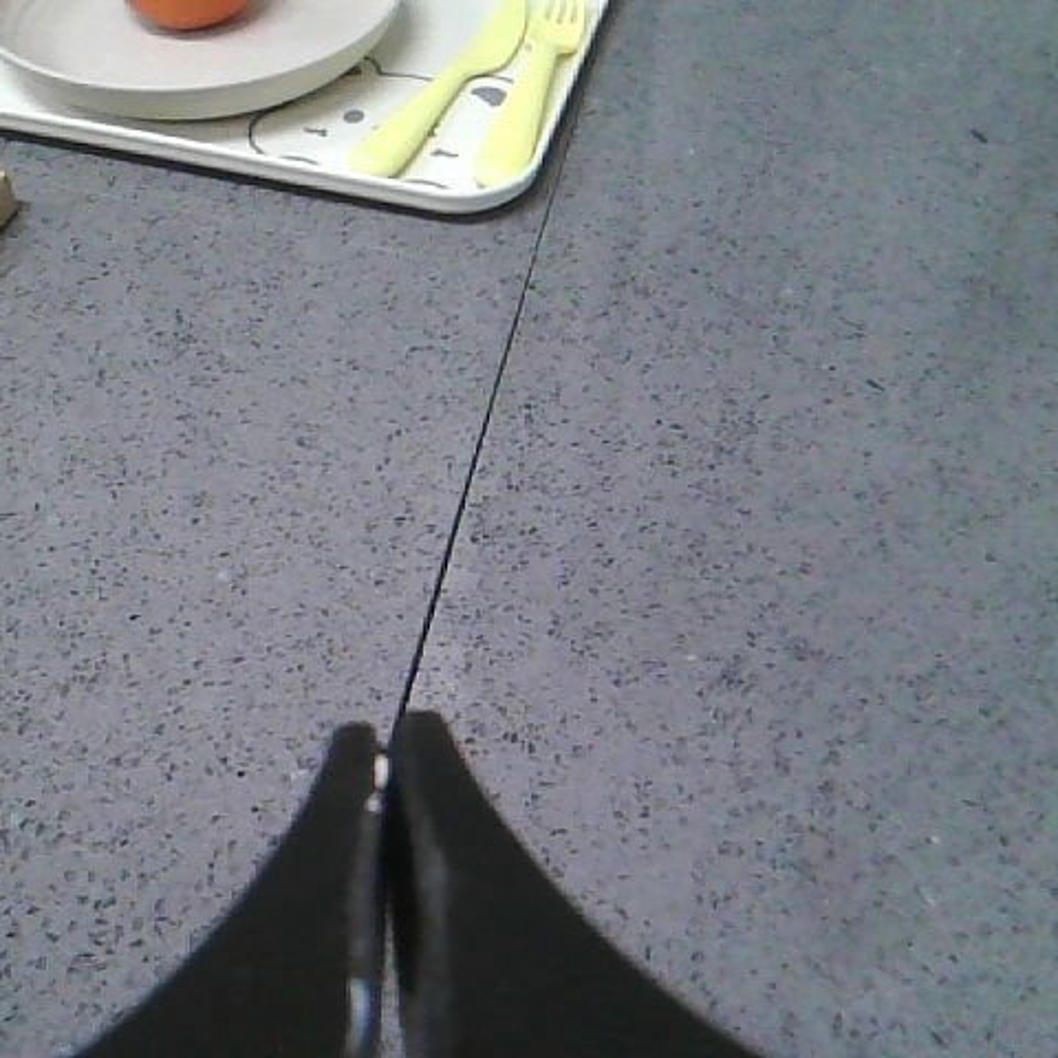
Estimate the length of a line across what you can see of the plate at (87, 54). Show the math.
Physical size ≈ 15.1 cm
Edges: (3, 59), (360, 59)
Size in the image = 360 − 3 = 357 px
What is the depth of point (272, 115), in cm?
47.8
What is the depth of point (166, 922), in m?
0.26
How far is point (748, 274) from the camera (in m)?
0.41
